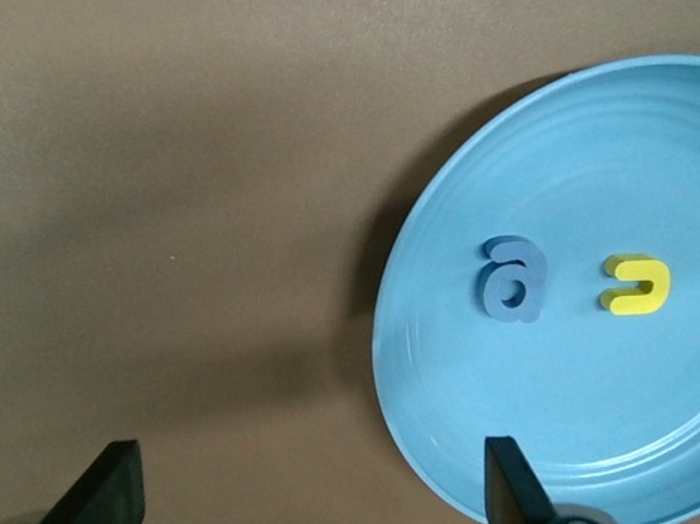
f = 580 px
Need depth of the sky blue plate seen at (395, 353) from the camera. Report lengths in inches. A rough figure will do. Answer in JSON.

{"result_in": 9}

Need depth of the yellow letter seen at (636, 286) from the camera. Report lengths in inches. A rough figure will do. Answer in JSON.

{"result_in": 9}

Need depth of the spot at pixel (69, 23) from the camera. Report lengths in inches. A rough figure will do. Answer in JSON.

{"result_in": 7}

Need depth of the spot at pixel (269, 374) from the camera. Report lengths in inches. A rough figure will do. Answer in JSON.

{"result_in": 9}

